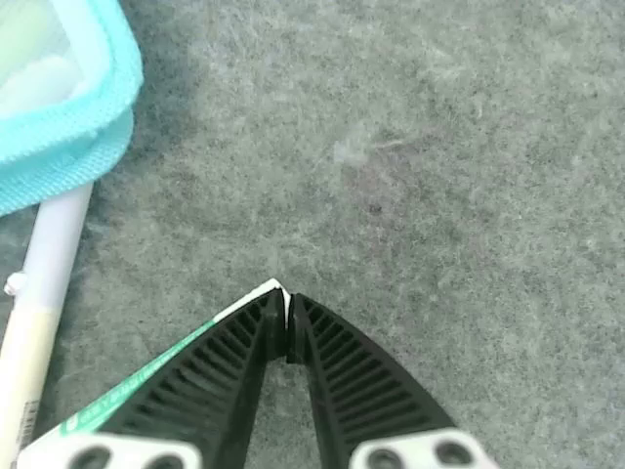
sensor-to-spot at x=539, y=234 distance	16.6 centimetres
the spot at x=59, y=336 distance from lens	13.3 centimetres
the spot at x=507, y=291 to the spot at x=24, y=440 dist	15.8 centimetres
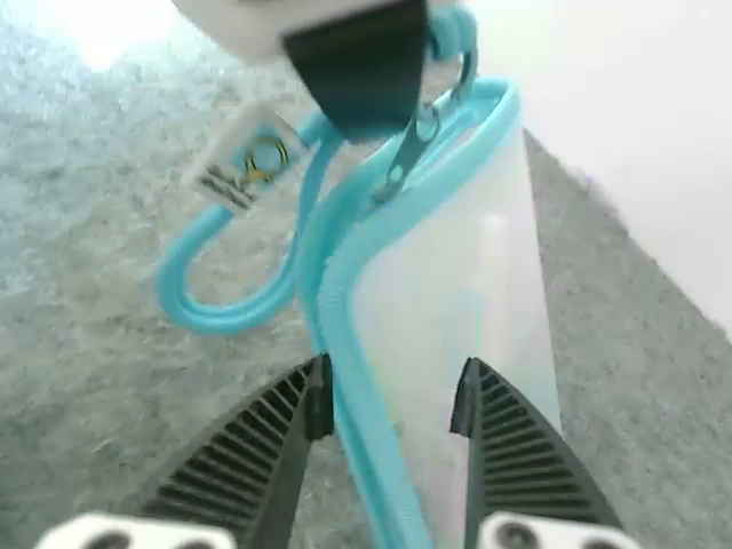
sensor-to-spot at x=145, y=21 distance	39.3 centimetres
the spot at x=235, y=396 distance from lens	26.3 centimetres
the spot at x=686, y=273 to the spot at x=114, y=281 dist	41.9 centimetres
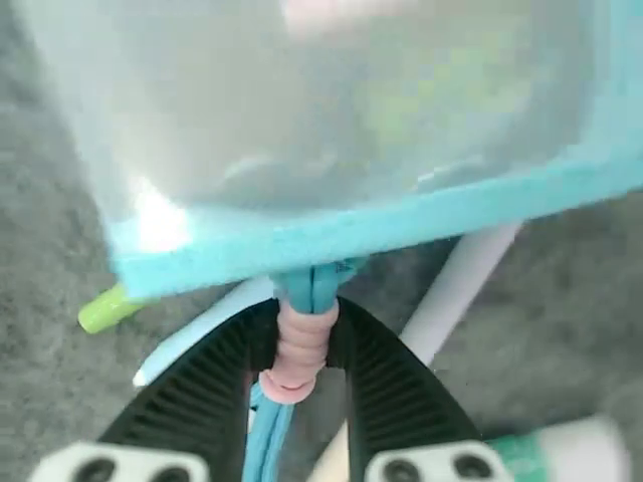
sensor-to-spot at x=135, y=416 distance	8.4 centimetres
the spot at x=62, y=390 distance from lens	15.9 centimetres
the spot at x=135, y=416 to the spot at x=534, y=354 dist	12.0 centimetres
